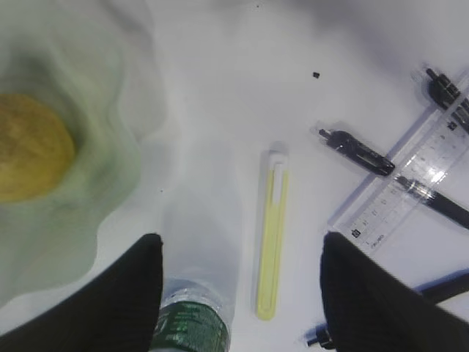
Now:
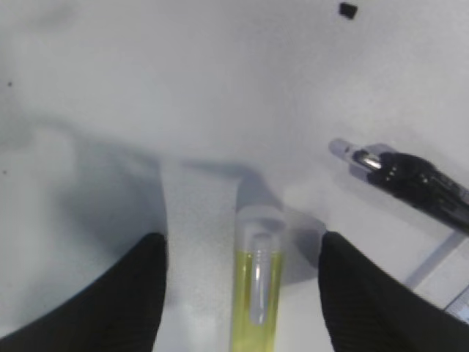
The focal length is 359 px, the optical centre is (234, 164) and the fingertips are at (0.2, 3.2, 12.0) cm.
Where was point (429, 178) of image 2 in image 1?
[349, 140]
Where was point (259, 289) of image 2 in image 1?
[277, 186]
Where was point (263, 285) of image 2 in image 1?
[279, 184]
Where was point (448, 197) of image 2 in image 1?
[359, 149]
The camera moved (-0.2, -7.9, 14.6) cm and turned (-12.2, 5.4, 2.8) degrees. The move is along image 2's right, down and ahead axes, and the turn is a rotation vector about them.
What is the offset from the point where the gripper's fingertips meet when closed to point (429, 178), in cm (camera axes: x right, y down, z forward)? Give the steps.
Match in image 1: (349, 140)
Lens distortion: small
With the camera's turn undone = (349, 140) rotated by (12.2, -5.4, -2.8) degrees = (313, 58)
Shift in y = 58 - 178 = -120 px
Pixels from centre = 58 - 164 = -106 px
Depth = (focal length * move down - pixels from centre * move ahead) / shift = (359 * (-7.9) - (-106) * 14.6) / (-120) = (-2836.1 - (-1547.6)) / (-120) = -1288.5 / (-120) = 10.7 cm
Right of the camera = (x - centre x) * depth / focal length = (429 - 234) * 10.7 / 359 = 5.8 cm
Down from the camera = (y - centre y) * depth / focal length = (178 - 164) * 10.7 / 359 = 0.4 cm
Offset = (right, down, depth) - fingertips = (5.8, 0.4, 10.7) - (0.2, 3.2, 12.0) = (5.6, -2.8, -1.3) cm
Would closing now pinch that exact spot? no
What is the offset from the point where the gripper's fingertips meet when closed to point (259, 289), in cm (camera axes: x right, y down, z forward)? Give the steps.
Match in image 1: (277, 186)
Lens distortion: small
With the camera's turn undone = (277, 186) rotated by (12.2, -5.4, -2.8) degrees = (242, 108)
Shift in y = 108 - 289 = -181 px
Pixels from centre = 108 - 164 = -56 px
Depth = (focal length * move down - pixels from centre * move ahead) / shift = (359 * (-7.9) - (-56) * 14.6) / (-181) = (-2836.1 - (-817.6)) / (-181) = -2018.5 / (-181) = 11.2 cm
Right of the camera = (x - centre x) * depth / focal length = (259 - 234) * 11.2 / 359 = 0.8 cm
Down from the camera = (y - centre y) * depth / focal length = (289 - 164) * 11.2 / 359 = 3.9 cm
Offset = (right, down, depth) - fingertips = (0.8, 3.9, 11.2) - (0.2, 3.2, 12.0) = (0.6, 0.7, -0.8) cm
Would closing now pinch that exact spot? yes
